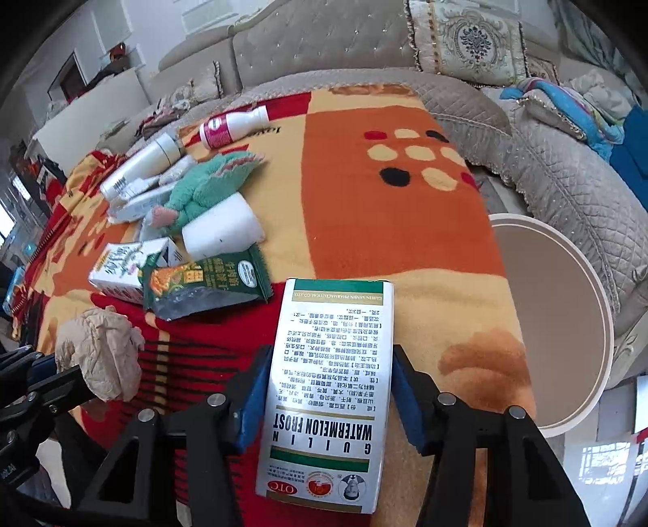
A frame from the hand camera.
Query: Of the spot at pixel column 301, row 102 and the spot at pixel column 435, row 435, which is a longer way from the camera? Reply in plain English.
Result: Of the spot at pixel column 301, row 102 and the spot at pixel column 435, row 435, the camera is farther from the spot at pixel column 301, row 102.
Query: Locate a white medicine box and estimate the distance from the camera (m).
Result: column 332, row 357, 0.096 m
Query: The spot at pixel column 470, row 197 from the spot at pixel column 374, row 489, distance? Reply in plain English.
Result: Between the spot at pixel column 470, row 197 and the spot at pixel column 374, row 489, the distance is 0.219 m.
